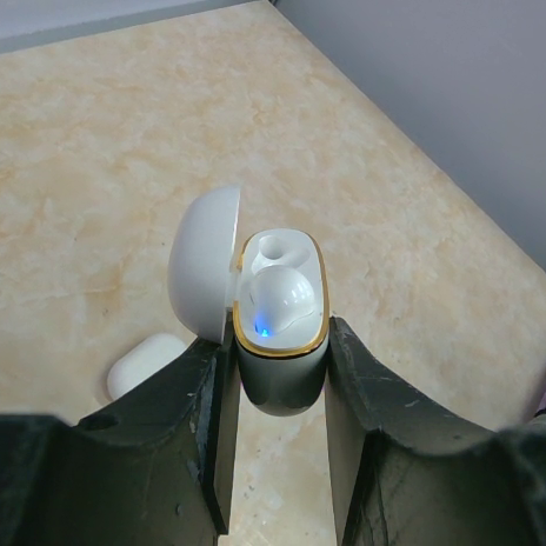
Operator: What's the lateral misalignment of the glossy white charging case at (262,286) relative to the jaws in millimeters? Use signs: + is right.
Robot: -4
